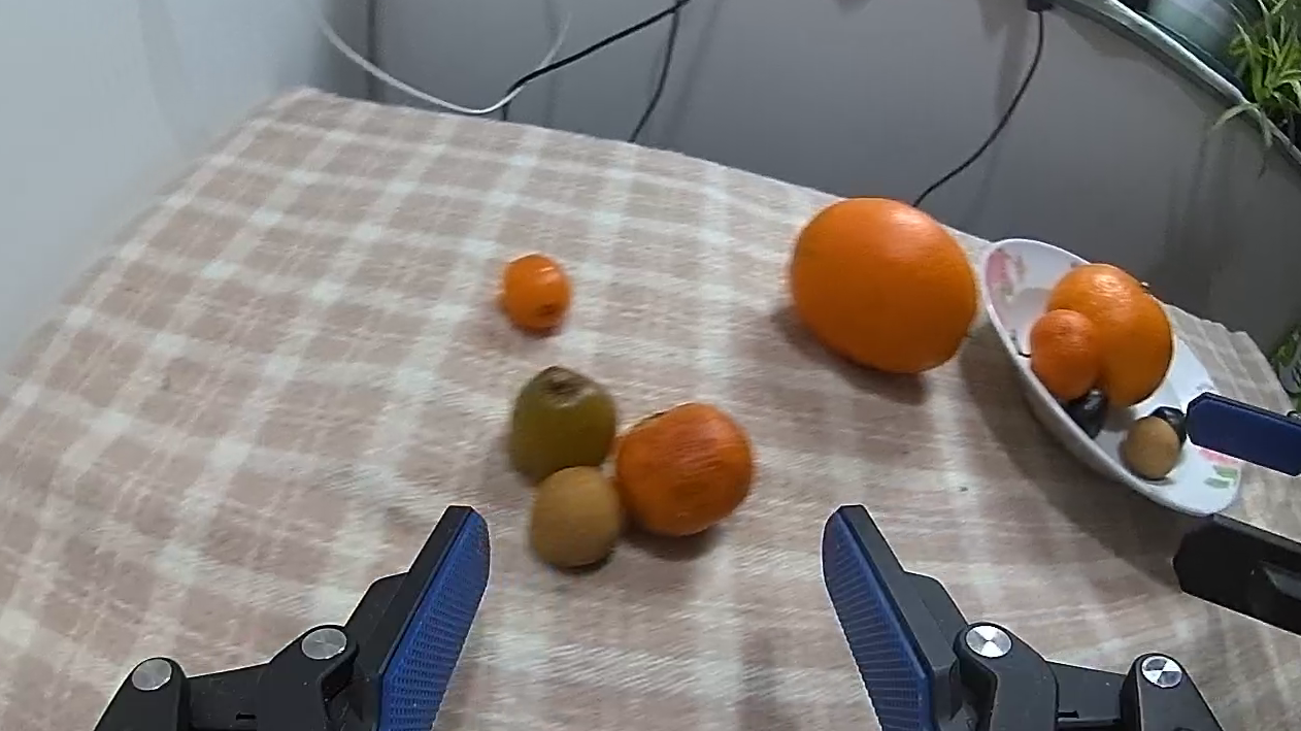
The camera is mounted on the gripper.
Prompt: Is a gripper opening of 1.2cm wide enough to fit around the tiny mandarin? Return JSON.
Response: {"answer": false}

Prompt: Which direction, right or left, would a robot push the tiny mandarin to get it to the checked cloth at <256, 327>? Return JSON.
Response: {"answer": "left"}

